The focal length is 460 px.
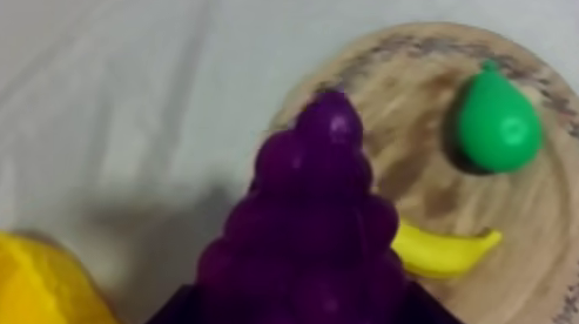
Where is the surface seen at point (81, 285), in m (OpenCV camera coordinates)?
(-0.163, 0.095, 0.319)

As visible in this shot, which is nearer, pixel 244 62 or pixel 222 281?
pixel 222 281

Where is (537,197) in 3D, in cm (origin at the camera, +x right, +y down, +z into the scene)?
(22.0, 2.9, 35.9)

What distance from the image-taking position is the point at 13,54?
0.42 m

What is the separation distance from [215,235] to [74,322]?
5.76 inches

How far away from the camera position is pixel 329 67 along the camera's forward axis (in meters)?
0.39

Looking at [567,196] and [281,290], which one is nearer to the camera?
[281,290]

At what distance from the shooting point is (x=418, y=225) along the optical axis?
367mm

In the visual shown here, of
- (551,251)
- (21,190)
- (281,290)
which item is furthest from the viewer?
(21,190)

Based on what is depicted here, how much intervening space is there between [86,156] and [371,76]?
0.28 m

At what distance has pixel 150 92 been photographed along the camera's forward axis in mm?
408

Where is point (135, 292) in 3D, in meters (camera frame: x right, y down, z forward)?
(-0.140, 0.118, 0.384)

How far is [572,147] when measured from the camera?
357 mm

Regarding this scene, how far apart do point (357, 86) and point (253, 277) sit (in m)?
0.30

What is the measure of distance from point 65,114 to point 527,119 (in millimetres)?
419

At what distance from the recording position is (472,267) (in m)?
0.36

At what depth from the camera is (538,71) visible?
1.212 feet

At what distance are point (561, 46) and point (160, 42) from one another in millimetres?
390

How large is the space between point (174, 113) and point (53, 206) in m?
0.15

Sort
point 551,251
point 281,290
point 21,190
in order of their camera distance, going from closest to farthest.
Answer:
point 281,290, point 551,251, point 21,190

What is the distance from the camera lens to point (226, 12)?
41.1 centimetres

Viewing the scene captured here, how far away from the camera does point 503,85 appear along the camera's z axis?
0.32 m

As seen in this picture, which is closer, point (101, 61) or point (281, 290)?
point (281, 290)
